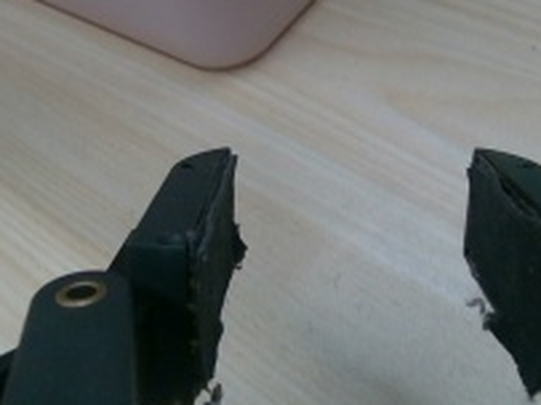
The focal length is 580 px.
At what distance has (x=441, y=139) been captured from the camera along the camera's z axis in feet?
0.572

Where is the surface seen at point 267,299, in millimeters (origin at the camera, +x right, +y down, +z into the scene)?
(0, 25, 153)

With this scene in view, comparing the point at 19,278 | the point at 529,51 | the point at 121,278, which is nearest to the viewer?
the point at 121,278

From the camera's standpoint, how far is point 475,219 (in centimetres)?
9.7

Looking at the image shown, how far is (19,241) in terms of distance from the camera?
0.566 feet

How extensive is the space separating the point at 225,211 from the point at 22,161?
4.81 inches

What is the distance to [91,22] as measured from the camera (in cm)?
21.9

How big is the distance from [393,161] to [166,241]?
11.1 cm

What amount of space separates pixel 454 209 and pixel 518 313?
8.1 cm

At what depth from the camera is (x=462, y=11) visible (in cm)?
20.5

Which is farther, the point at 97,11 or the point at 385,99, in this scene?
the point at 97,11

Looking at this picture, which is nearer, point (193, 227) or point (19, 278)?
point (193, 227)

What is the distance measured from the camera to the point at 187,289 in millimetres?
74

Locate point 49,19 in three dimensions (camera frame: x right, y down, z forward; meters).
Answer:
(-0.088, -0.073, 0.229)

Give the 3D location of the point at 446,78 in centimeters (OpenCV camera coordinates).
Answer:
(5.9, -4.1, 18.8)

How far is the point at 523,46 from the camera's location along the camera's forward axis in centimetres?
19.2

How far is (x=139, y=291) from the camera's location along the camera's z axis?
7.5 cm

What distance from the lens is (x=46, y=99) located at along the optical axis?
0.204m

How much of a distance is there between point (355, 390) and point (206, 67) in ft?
0.394

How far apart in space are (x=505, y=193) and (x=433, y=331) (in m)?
0.067

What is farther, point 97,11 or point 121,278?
point 97,11

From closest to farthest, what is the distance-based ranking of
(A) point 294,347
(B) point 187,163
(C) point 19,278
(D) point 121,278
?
(D) point 121,278
(B) point 187,163
(A) point 294,347
(C) point 19,278

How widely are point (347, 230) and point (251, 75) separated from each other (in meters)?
0.070
